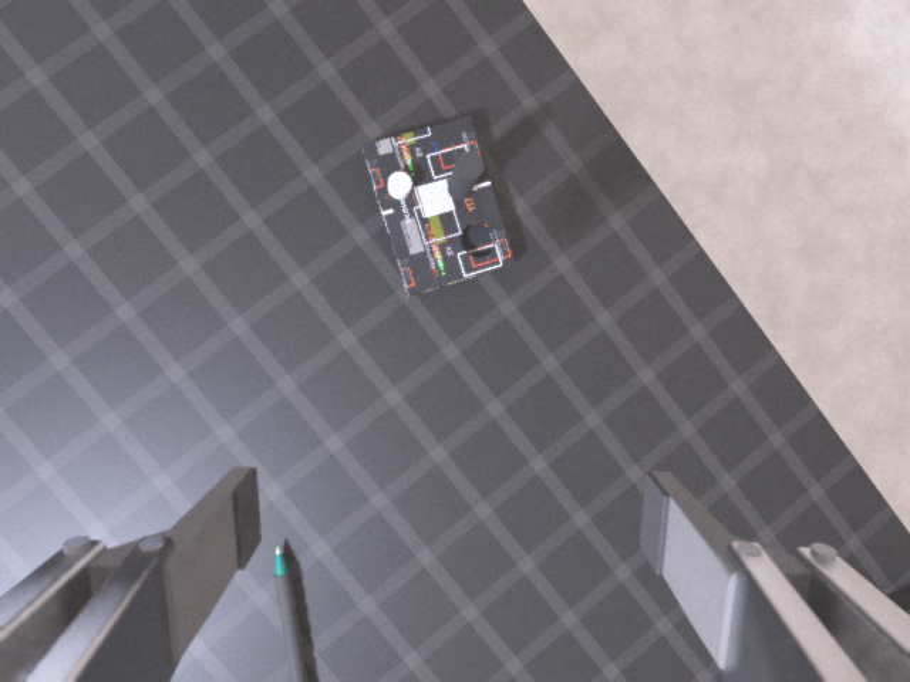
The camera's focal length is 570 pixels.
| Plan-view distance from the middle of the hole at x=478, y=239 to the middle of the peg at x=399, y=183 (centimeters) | 4.9 centimetres |
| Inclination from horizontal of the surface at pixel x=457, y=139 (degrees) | 0 deg |
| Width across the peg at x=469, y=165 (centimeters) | 1.3 centimetres |
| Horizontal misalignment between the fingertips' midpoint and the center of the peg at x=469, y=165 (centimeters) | 12.8 centimetres |
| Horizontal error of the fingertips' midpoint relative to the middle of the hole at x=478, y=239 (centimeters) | 10.4 centimetres |
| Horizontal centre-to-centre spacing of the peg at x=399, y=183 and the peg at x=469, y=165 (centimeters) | 3.1 centimetres |
